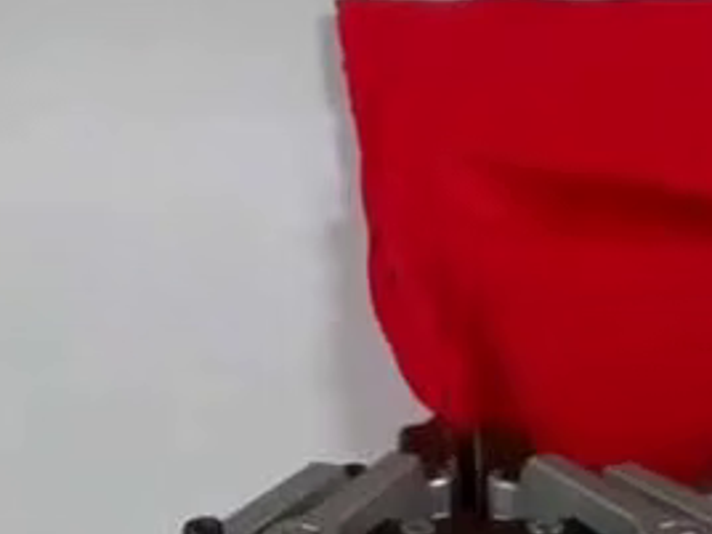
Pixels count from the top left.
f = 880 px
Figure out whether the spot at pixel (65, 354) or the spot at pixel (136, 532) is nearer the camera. spot at pixel (136, 532)
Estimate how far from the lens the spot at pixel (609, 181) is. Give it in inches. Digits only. 12.7
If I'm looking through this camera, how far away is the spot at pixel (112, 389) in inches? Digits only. 10.7
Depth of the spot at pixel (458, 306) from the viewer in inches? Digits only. 10.8
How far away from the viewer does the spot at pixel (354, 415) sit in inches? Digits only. 10.2
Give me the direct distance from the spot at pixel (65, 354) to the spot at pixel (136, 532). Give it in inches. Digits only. 2.9
